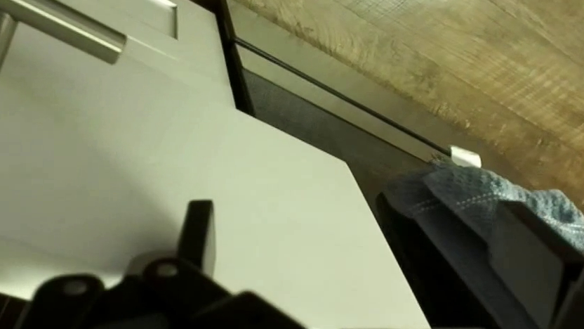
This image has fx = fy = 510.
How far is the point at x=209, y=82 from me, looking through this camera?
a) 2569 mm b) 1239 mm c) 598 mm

c) 598 mm

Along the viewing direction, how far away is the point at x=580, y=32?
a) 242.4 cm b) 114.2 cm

b) 114.2 cm

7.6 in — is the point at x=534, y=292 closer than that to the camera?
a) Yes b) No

a) Yes

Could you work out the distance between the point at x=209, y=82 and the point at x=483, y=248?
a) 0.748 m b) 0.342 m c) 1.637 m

b) 0.342 m

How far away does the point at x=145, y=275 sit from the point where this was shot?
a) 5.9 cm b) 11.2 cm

b) 11.2 cm

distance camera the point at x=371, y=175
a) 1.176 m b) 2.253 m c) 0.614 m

c) 0.614 m

